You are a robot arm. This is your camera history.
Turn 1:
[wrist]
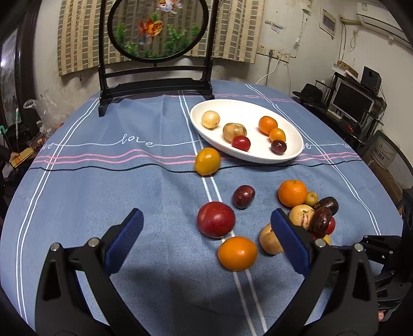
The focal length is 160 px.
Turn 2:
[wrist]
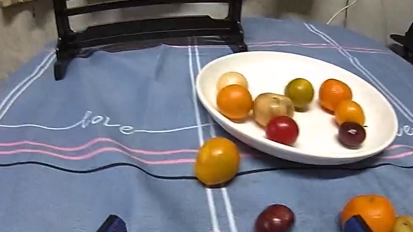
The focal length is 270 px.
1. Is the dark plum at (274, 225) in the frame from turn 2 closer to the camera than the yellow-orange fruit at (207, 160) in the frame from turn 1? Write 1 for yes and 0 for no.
1
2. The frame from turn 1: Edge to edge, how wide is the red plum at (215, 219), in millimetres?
41
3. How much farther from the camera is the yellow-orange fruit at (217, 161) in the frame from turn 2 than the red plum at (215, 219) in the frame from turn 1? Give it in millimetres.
71
